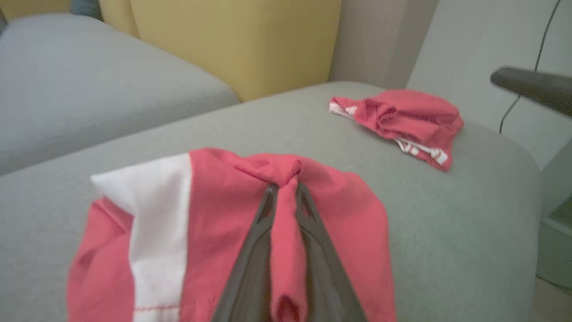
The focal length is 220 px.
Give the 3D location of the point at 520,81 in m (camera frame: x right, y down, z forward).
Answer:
(0.148, -0.056, 0.128)

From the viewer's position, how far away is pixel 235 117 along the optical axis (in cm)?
36.7

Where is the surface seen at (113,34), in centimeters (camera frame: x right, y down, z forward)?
(-82.4, -65.2, 100.2)

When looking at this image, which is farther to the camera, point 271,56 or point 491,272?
point 271,56

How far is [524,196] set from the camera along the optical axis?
28.8cm

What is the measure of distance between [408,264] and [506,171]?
0.288m

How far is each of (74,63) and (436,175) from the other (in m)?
0.909

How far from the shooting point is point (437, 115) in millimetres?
315

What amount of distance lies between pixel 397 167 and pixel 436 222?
0.085 metres

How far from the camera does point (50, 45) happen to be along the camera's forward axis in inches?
30.22

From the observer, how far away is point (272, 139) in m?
0.309

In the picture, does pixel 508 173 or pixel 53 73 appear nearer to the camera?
pixel 508 173

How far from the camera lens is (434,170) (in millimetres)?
297

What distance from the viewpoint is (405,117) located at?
33.0cm

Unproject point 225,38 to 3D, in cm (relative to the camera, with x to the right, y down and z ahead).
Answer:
(-17.1, -37.7, 61.3)

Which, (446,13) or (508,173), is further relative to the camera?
(446,13)

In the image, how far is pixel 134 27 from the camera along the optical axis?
1216 millimetres

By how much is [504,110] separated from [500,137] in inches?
15.33

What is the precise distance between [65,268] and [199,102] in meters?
0.461

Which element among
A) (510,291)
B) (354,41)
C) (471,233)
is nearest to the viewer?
(510,291)

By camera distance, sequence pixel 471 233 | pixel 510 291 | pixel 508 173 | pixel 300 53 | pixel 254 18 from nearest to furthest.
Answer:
1. pixel 510 291
2. pixel 471 233
3. pixel 508 173
4. pixel 254 18
5. pixel 300 53

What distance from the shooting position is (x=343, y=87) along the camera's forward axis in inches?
22.63

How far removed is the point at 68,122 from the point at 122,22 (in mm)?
1320
